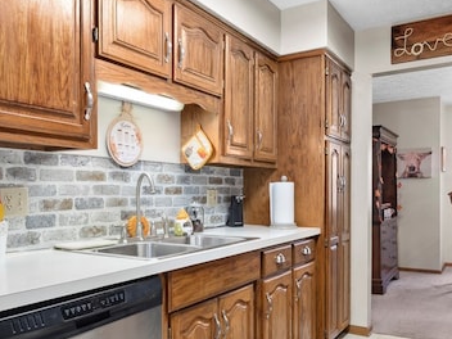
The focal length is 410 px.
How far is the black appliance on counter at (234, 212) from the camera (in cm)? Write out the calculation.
Edge pixels: (234, 195), (234, 226)
Physical size: about 23.3 cm
Apparent size = 226 - 195 = 31 px
Depth = focal length * physical size / apparent size = 410 * 23.3 / 31 = 308.2 cm
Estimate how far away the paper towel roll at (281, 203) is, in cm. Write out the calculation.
Edge pixels: (282, 175), (282, 226)
Physical size: about 35.8 cm
Apparent size = 226 - 175 = 51 px
Depth = focal length * physical size / apparent size = 410 * 35.8 / 51 = 287.8 cm
